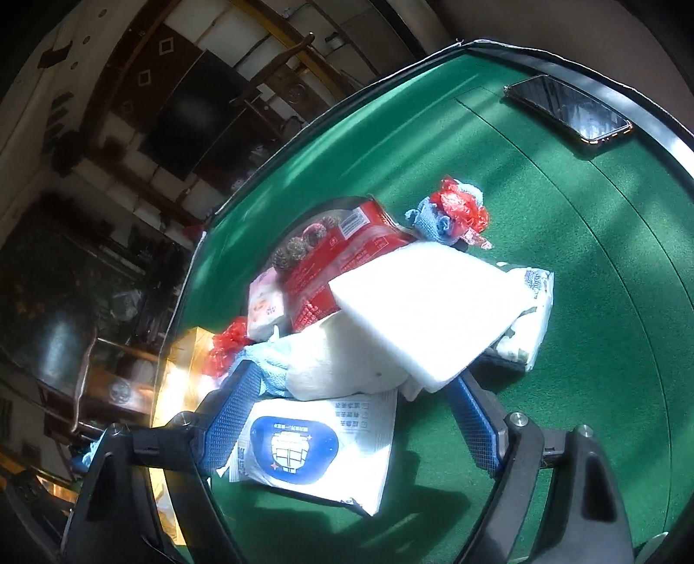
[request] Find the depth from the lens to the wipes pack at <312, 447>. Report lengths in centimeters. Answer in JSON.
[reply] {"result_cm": 13.9}
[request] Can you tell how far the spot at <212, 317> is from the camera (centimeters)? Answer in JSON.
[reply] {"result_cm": 39.0}
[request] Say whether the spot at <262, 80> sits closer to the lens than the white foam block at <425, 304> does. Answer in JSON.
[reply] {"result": false}
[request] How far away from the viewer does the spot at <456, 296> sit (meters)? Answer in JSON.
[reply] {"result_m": 0.104}
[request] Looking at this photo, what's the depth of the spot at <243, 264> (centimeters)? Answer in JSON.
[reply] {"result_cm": 40.0}
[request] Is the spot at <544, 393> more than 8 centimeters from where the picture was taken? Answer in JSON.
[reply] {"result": true}
